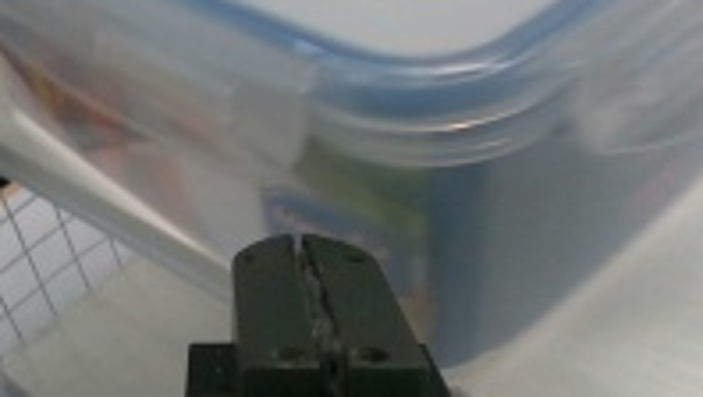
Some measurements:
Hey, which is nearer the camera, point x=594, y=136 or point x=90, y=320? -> point x=594, y=136
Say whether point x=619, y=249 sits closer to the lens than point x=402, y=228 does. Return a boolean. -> False
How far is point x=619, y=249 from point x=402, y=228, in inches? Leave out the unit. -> 2.7
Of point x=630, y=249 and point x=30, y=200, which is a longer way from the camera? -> point x=30, y=200
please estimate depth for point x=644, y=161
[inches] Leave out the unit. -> 6.2
